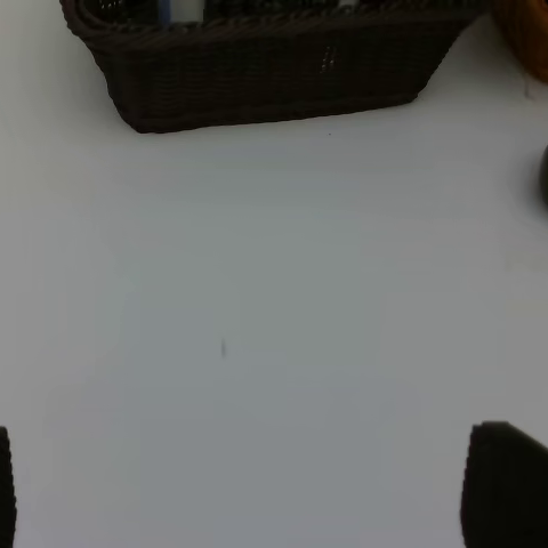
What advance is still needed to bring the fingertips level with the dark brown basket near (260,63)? approx. 40.1 centimeters
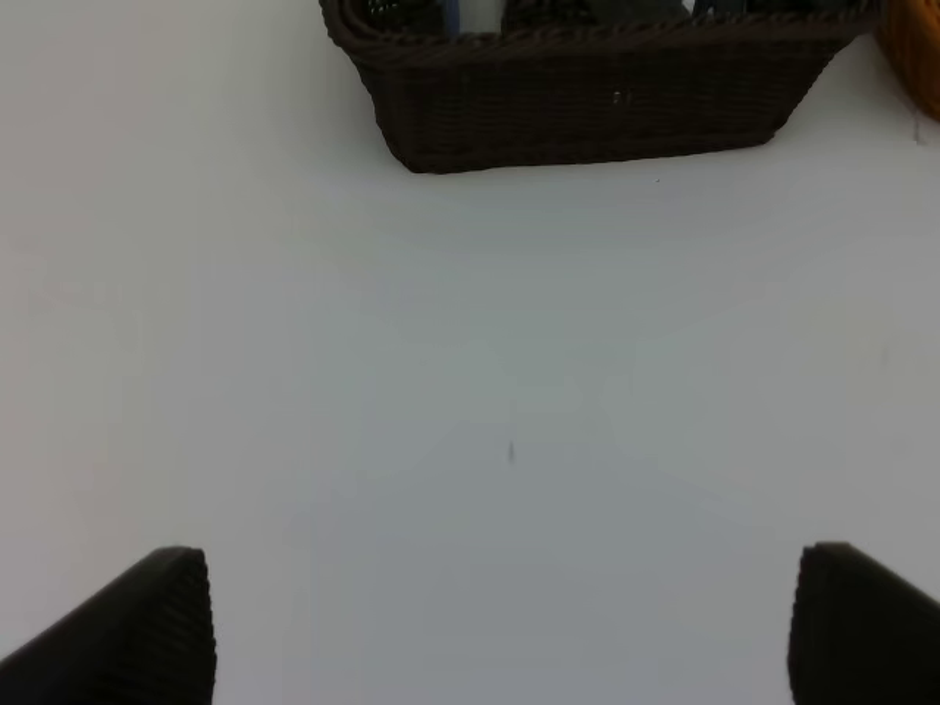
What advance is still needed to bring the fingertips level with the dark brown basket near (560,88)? approx. 39.8 centimeters
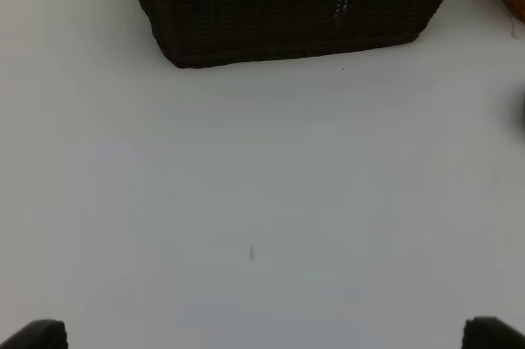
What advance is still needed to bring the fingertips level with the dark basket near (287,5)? approx. 40.1 centimeters
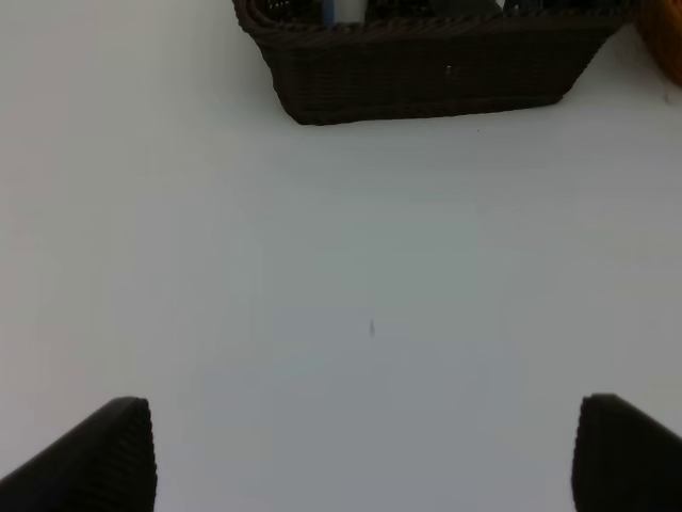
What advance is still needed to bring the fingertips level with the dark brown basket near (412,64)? approx. 39.9 centimeters
